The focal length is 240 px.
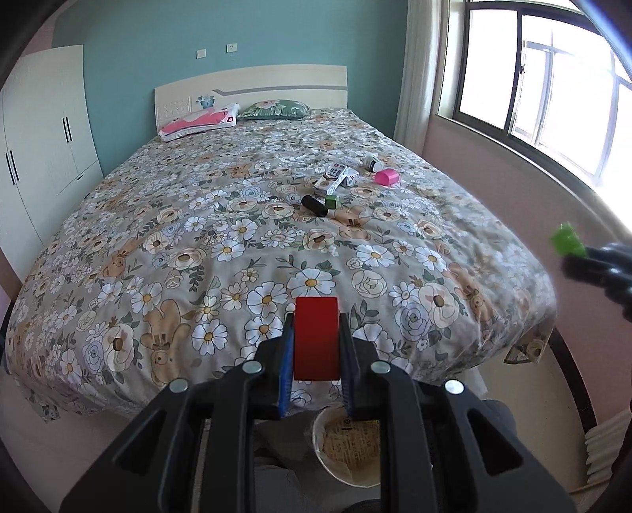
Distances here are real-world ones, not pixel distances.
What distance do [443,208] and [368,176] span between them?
29.0 centimetres

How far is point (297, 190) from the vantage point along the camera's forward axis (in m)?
0.712

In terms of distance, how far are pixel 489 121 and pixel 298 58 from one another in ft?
5.493

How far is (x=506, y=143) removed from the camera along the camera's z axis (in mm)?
1126

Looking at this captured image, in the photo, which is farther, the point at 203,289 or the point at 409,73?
the point at 409,73

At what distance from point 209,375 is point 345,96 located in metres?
2.311

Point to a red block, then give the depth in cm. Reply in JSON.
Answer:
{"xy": [316, 336], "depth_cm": 10.5}

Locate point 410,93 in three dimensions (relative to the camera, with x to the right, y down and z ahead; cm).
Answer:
(80.0, -148.5, 162.7)

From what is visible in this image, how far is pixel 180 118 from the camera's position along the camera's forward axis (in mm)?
1536

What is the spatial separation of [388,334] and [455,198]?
601 millimetres

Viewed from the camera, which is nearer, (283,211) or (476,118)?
(283,211)

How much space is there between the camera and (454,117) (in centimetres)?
155.0

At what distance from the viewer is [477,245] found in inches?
21.83

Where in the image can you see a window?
(553,99)

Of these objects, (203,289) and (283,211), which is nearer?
(203,289)

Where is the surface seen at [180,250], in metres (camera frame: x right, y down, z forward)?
(-0.328, -0.029, 0.506)

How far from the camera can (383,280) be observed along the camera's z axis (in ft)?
1.423

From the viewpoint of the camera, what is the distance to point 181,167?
0.945 m

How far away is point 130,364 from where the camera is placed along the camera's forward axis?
293 mm
